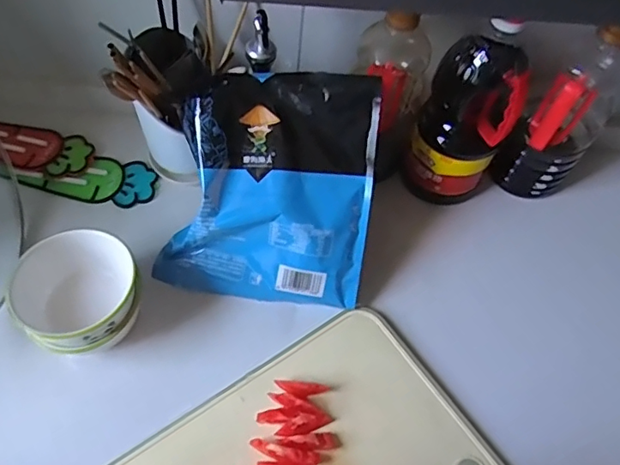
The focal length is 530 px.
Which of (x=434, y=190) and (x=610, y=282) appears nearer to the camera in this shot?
(x=434, y=190)

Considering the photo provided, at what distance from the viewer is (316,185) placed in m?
0.592

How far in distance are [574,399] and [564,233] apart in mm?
262

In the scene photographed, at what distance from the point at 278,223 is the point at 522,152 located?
0.347 m

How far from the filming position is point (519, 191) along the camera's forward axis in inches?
29.57

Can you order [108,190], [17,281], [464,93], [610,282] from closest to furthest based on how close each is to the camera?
[17,281]
[464,93]
[108,190]
[610,282]

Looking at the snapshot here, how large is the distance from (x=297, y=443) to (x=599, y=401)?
52.4 centimetres

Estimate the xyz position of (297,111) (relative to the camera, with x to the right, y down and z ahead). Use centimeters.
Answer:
(-1.5, -13.2, 58.4)

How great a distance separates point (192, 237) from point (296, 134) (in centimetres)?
16.7

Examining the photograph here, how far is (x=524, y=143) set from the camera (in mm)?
703

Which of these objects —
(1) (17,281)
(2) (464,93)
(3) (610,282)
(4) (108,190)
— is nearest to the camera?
(1) (17,281)

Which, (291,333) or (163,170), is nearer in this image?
(291,333)

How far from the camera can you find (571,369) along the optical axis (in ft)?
2.872

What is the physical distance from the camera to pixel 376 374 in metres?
0.600

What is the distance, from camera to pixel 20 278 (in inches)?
21.96

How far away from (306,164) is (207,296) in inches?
7.83

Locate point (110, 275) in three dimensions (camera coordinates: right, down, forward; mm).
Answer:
(-231, 50, 598)

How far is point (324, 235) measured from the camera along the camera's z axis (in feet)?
1.962

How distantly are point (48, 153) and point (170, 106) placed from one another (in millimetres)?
245

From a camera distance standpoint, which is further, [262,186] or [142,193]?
[142,193]

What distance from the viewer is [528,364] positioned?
3.042ft

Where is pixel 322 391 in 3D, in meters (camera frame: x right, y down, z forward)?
(0.013, 0.173, 0.582)

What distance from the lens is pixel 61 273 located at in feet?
1.917
